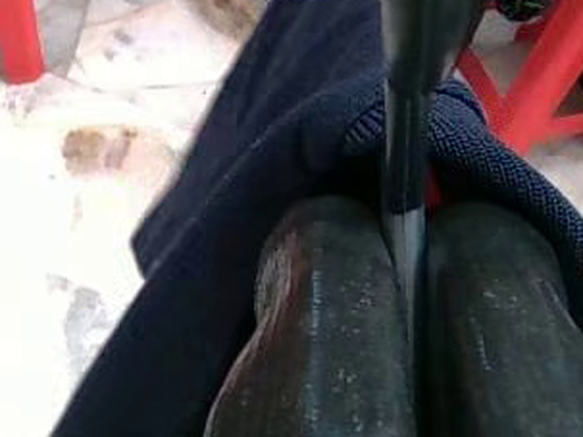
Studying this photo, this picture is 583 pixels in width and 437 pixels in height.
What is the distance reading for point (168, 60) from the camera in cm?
127.0

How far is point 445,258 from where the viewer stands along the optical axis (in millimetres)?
77

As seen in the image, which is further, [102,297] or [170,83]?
[170,83]

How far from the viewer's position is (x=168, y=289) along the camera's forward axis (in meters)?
0.12

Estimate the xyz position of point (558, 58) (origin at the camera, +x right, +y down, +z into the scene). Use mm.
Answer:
(401, -239, 1143)

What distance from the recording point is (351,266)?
0.234ft

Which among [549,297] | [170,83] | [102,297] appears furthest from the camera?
[170,83]

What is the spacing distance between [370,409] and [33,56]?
3.843 ft

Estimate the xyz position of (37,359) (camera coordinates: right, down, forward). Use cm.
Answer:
(-29.5, 16.4, 93.3)

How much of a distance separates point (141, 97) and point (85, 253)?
0.30m

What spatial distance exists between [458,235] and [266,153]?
1.18 inches

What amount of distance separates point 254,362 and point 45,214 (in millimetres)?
1030

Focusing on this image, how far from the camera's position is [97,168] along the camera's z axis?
1109mm

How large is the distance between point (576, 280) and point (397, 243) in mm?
25

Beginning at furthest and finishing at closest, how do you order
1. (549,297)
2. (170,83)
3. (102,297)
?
(170,83) → (102,297) → (549,297)

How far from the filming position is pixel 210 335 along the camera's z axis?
0.378 feet

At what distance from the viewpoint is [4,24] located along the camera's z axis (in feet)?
3.54

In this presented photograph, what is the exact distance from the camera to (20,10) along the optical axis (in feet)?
3.53

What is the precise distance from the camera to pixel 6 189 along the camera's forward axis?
41.28 inches

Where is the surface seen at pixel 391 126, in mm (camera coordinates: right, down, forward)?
(10, -9, 74)

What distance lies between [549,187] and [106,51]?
1.23 metres

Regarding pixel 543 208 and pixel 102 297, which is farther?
pixel 102 297
